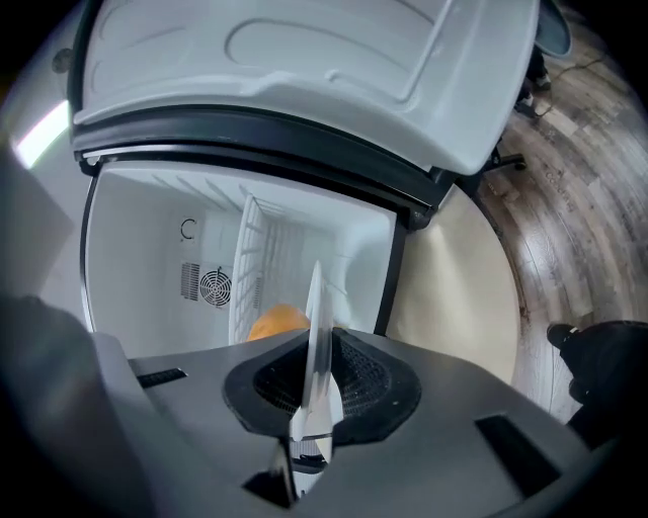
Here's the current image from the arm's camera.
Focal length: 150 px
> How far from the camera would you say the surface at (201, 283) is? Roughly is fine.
About 29 centimetres.
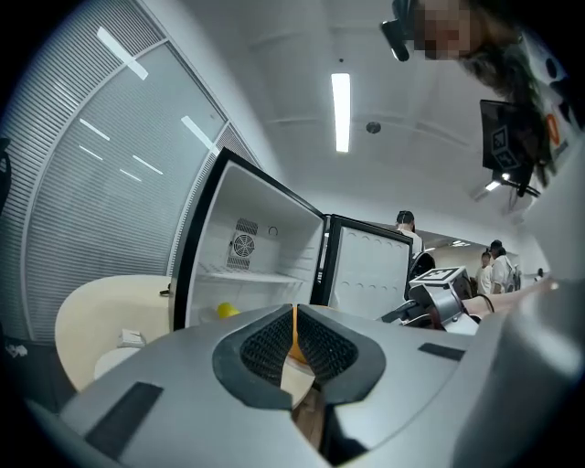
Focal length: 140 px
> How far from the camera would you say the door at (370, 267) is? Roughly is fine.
About 47 centimetres.
